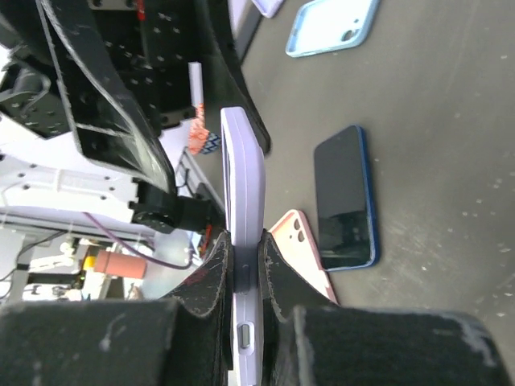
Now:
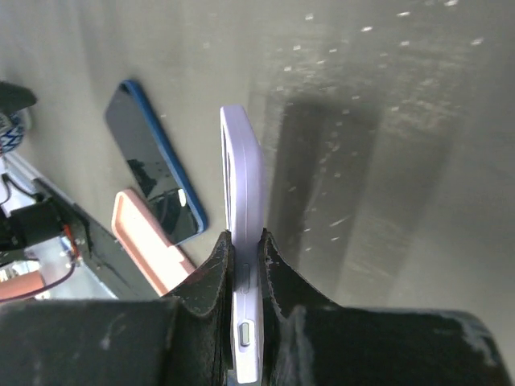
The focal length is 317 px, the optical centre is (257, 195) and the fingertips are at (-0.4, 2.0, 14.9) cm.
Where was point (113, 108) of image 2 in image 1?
[330, 144]
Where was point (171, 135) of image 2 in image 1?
[377, 177]
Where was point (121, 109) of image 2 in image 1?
[338, 146]
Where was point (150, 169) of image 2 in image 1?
[339, 201]
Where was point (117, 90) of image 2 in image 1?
[343, 130]
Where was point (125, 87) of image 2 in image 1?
[354, 128]
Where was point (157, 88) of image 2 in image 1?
[383, 137]
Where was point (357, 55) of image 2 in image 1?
out of view
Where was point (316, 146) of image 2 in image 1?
out of view
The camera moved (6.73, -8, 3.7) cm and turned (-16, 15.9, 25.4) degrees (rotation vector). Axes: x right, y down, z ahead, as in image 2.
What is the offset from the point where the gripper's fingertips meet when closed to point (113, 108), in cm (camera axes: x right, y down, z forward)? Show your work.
Same point in image 1: (330, 144)
Lens distortion: small
With the camera's turn undone = (330, 144) rotated by (16, -15.9, -25.4) degrees = (194, 41)
Disparity in x = 194 - 113 = 81 px
Pixels from centre = 194 - 257 = -63 px
Depth = (focal length * move right - pixels from centre * move ahead) / disparity = (317 * 6.73 - (-63) * 3.7) / 81 = (2133.41 - (-233.1)) / 81 = 2366.51 / 81 = 29.2 cm
Right of the camera = (x - centre x) * depth / focal length = (113 - 257) * 29.2 / 317 = -13.3 cm
Down from the camera = (y - centre y) * depth / focal length = (108 - 195) * 29.2 / 317 = -8.0 cm
Offset = (right, down, depth) - fingertips = (-13.3, -8.0, 29.2) - (-0.4, 2.0, 14.9) = (-12.9, -10.0, 14.3) cm
If I closed now, would that point be between the fingertips? no
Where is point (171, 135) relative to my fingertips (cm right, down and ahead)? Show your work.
Same point in image 1: (377, 177)
Lens distortion: small
With the camera's turn undone = (377, 177) rotated by (16, -15.9, -25.4) degrees = (252, 58)
Disparity in x = 252 - 171 = 81 px
Pixels from centre = 252 - 257 = -5 px
Depth = (focal length * move right - pixels from centre * move ahead) / disparity = (317 * 6.73 - (-5) * 3.7) / 81 = (2133.41 - (-18.5)) / 81 = 2151.91 / 81 = 26.6 cm
Right of the camera = (x - centre x) * depth / focal length = (171 - 257) * 26.6 / 317 = -7.2 cm
Down from the camera = (y - centre y) * depth / focal length = (135 - 195) * 26.6 / 317 = -5.0 cm
Offset = (right, down, depth) - fingertips = (-7.2, -5.0, 26.6) - (-0.4, 2.0, 14.9) = (-6.8, -7.0, 11.7) cm
If I closed now, would that point be between the fingertips? no
